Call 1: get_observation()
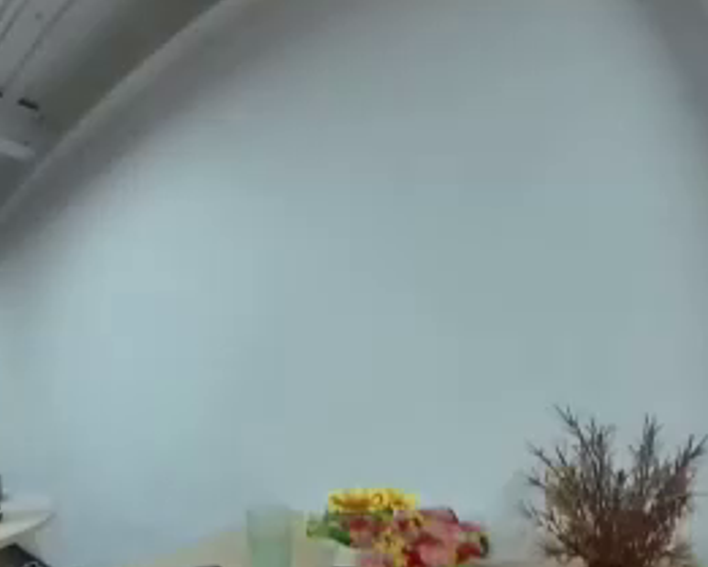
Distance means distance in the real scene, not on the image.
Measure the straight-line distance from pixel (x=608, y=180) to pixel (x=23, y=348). ~2.755 m.
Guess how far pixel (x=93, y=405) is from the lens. ~1.504 m.
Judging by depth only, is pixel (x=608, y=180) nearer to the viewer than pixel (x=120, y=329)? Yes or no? Yes.
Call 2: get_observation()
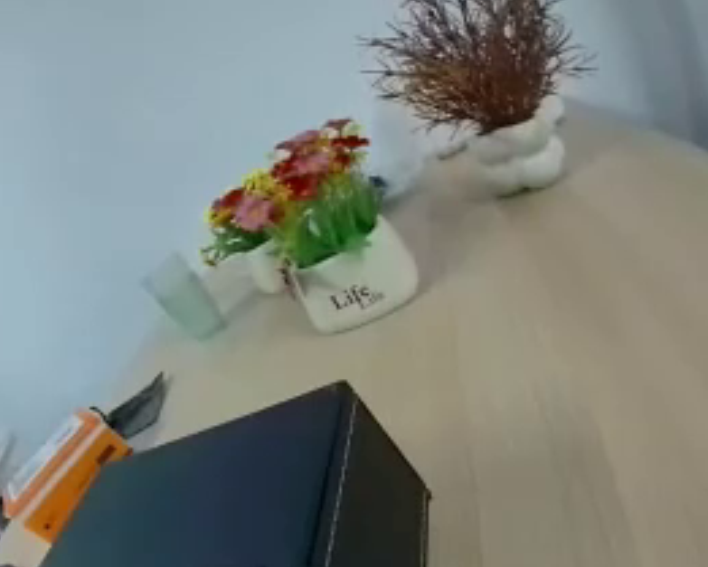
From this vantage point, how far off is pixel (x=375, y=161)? ~0.858 m.
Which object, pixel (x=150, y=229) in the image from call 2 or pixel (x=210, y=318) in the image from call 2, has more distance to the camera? Pixel (x=150, y=229) in the image from call 2.
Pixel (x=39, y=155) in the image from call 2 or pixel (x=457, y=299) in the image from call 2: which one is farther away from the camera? Pixel (x=39, y=155) in the image from call 2.
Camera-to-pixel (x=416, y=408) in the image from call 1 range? ~0.911 m.
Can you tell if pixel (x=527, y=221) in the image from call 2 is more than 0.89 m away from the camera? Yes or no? No.
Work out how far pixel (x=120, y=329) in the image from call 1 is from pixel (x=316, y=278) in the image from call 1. ~0.934 m.
